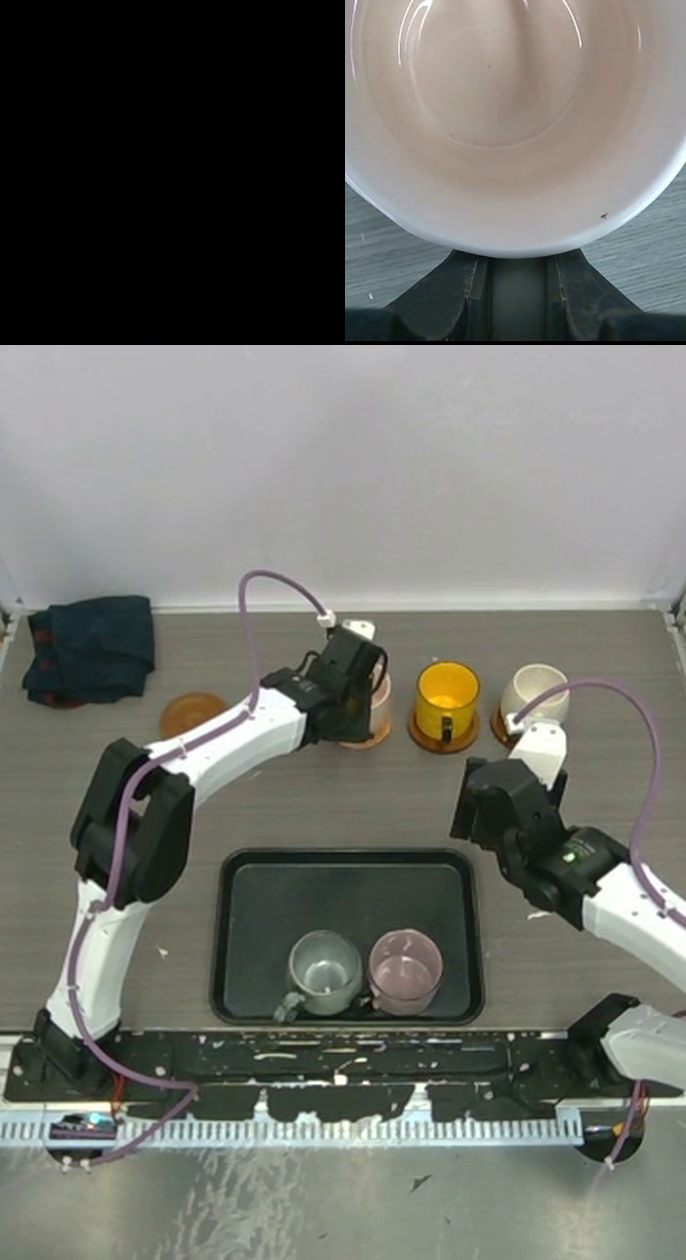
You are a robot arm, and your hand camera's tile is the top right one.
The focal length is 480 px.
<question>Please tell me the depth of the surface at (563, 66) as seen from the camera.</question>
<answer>0.133 meters</answer>
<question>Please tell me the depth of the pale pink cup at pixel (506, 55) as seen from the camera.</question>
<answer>0.131 meters</answer>
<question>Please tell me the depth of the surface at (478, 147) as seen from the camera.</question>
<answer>0.130 meters</answer>
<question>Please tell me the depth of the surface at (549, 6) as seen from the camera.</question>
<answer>0.129 meters</answer>
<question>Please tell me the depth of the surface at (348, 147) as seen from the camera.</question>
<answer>0.096 meters</answer>
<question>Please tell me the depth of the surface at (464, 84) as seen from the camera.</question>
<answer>0.130 meters</answer>
